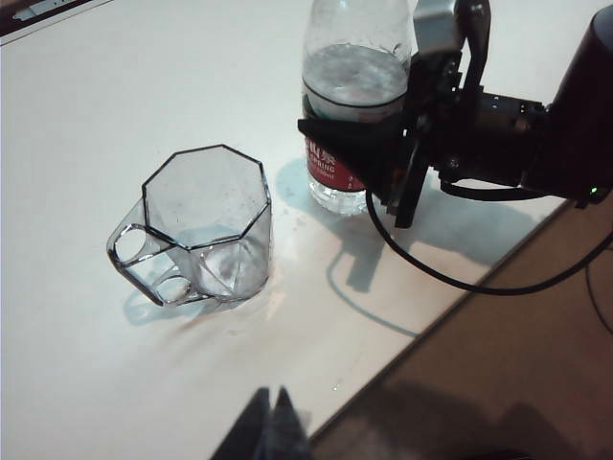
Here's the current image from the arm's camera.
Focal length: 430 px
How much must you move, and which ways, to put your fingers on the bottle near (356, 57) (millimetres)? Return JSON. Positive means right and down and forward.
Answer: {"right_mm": 33, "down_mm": -43, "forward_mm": 218}
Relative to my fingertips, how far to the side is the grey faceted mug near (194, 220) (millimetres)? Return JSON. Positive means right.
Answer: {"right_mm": -90}
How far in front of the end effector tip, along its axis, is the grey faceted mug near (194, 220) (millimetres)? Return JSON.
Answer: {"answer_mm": 245}
